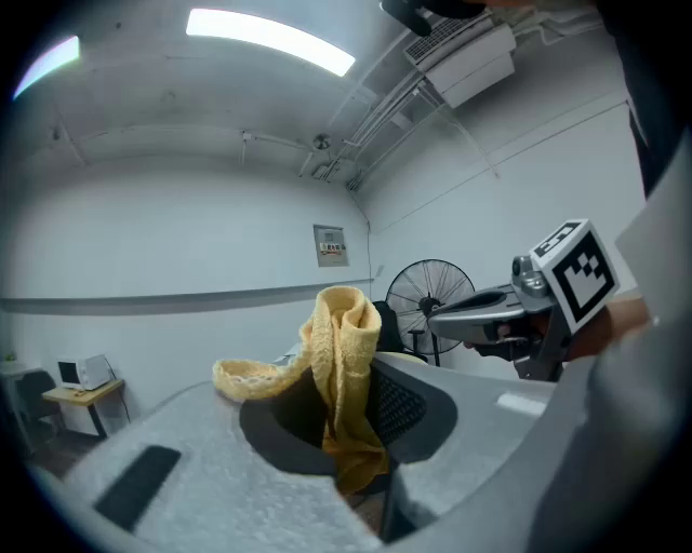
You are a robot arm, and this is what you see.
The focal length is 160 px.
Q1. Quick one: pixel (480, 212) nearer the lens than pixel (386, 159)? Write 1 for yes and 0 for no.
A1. 1

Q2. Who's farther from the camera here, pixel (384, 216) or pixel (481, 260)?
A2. pixel (384, 216)

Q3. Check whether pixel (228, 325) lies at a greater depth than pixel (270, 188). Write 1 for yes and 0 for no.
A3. 0

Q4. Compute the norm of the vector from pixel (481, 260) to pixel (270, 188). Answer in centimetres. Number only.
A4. 235

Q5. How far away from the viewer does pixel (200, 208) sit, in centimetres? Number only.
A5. 120

